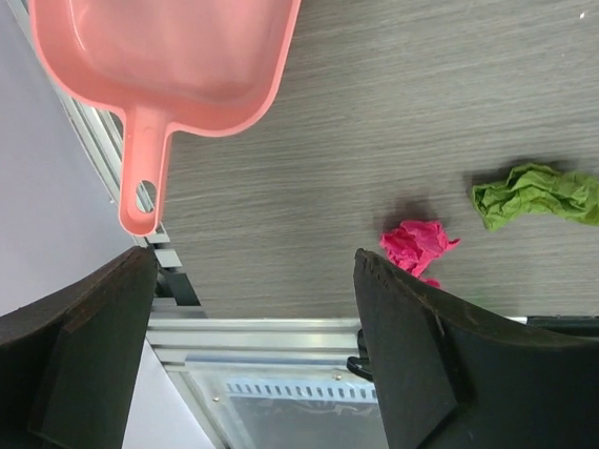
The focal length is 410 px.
Would pulling the green scrap at (534, 189) toward the pink dustpan at (170, 38) mean dragging it to the left in the image? Return JSON. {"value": "yes"}
Suppose the pink dustpan at (170, 38) slid a tiny bit right within the picture. Would its on-screen distance from the green scrap at (534, 189) grow? Return JSON. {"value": "no"}
